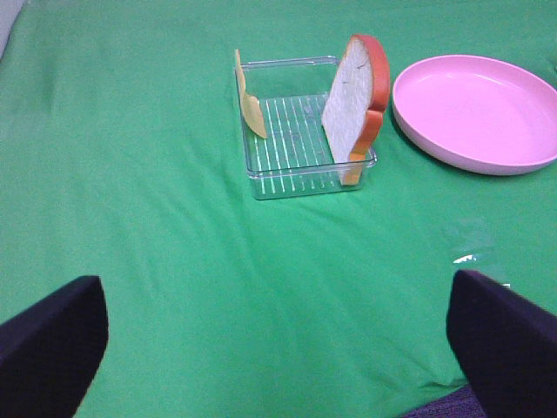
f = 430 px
The bread near (353, 104) or the cheese near (251, 108): which one is nearer the fingertips? Reply in plain English.
Comparing the bread near (353, 104) with the cheese near (251, 108), the fingertips are nearer to the bread.

